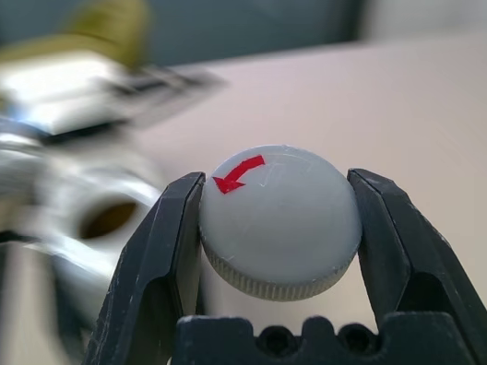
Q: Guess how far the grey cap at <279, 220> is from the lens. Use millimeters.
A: I'd estimate 109 mm.
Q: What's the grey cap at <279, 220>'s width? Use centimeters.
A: Approximately 4.9 cm.
